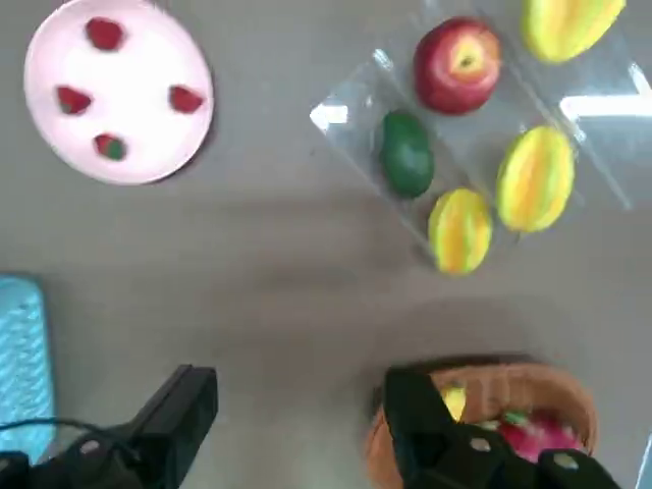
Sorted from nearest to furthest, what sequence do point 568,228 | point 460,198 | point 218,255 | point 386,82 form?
1. point 460,198
2. point 386,82
3. point 218,255
4. point 568,228

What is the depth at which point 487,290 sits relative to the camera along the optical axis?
56.7cm

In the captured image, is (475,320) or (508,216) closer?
(508,216)

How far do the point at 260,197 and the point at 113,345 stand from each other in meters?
0.291

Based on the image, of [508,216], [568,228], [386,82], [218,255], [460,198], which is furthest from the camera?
[568,228]

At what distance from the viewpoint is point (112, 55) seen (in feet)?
1.447

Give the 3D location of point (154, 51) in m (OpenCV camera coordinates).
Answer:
(-0.198, -0.223, 0.442)

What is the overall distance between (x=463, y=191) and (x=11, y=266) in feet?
1.868

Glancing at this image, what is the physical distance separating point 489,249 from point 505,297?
0.269 feet

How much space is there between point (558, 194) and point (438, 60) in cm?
17.2

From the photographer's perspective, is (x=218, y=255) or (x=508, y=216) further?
(x=218, y=255)

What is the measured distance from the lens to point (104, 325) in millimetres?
531

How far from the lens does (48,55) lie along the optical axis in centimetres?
42.9

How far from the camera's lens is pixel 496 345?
593mm

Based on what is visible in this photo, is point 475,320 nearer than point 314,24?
No

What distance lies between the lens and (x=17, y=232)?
1.604 ft

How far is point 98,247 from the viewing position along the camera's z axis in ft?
1.648

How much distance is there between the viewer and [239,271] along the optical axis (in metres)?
0.528

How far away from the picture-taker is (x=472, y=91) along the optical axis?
33.7 cm

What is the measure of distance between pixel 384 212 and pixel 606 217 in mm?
322

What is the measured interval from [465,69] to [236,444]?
58.5 cm

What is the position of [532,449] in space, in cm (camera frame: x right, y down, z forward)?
(27.9, 27.6, 53.6)

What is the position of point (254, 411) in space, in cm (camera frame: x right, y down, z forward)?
(-11.2, 24.3, 58.6)
